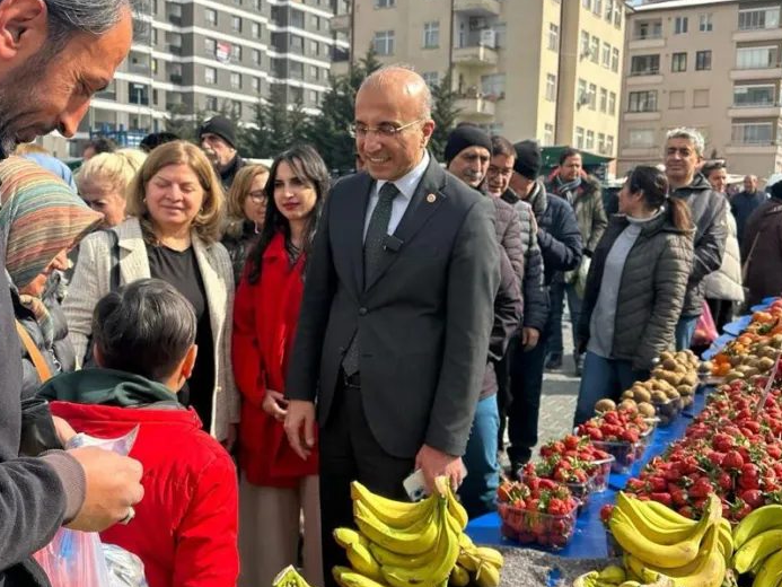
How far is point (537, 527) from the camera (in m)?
2.697
